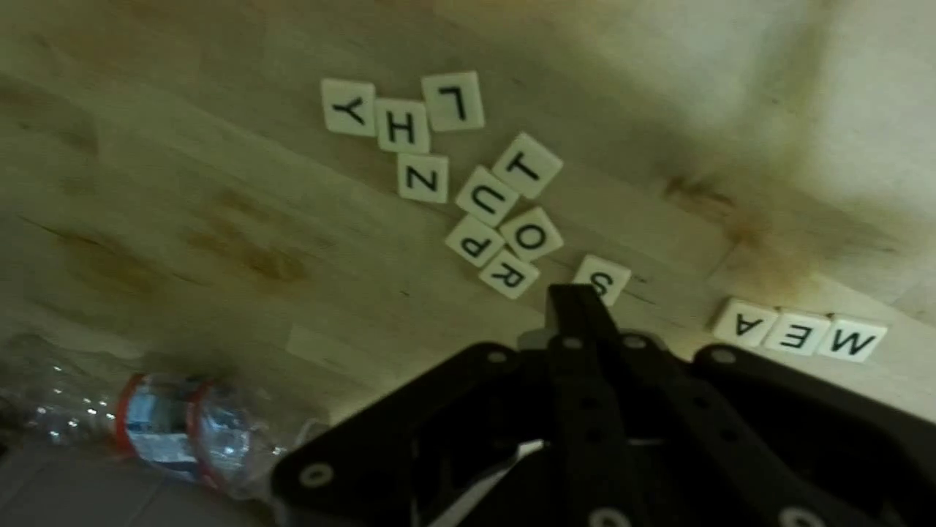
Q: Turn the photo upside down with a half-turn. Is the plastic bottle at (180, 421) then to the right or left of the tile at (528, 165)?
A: right
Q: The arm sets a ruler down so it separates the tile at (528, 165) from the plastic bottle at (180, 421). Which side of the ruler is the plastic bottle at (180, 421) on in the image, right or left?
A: left
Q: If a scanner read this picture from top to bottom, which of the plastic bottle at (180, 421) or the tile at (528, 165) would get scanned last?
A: the plastic bottle
